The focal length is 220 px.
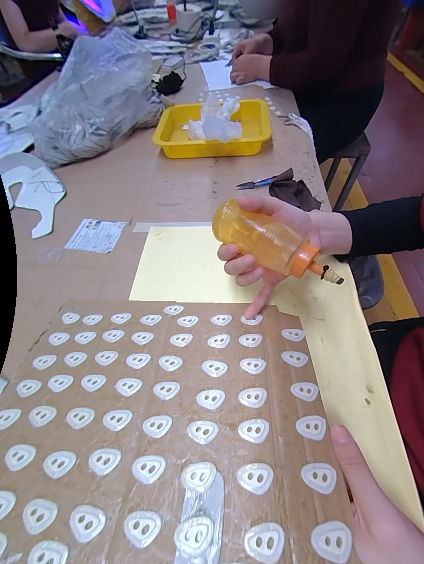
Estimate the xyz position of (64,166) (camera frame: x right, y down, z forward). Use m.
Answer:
(-0.342, -0.269, 0.520)

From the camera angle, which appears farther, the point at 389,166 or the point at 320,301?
the point at 389,166

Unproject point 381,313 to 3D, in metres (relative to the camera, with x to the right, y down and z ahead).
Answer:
(0.773, 0.146, 1.026)

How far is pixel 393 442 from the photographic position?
8.57 inches

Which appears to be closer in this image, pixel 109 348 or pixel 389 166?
pixel 109 348

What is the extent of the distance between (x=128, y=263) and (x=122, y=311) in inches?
3.55

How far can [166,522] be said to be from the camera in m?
0.156

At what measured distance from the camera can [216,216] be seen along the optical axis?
0.248 m

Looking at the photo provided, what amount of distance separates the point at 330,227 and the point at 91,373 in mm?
326

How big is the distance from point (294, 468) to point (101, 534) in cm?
14.4

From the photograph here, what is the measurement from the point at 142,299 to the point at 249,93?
852mm

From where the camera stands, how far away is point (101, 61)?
17.71 inches

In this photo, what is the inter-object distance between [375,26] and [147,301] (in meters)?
1.029

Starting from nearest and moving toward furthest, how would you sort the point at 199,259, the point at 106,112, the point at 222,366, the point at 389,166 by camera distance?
1. the point at 222,366
2. the point at 199,259
3. the point at 106,112
4. the point at 389,166

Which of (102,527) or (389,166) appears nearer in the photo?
(102,527)

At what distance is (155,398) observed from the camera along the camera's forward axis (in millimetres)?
218

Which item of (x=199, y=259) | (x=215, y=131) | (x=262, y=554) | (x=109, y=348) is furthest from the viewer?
(x=215, y=131)

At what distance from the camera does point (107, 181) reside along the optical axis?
465 mm

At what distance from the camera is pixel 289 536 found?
14.7 cm

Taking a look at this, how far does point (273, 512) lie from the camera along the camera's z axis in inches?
6.10

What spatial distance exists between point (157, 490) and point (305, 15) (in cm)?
110.3

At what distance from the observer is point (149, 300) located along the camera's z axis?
0.320m

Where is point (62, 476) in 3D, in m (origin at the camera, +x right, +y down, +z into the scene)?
(-0.119, 0.155, 0.178)
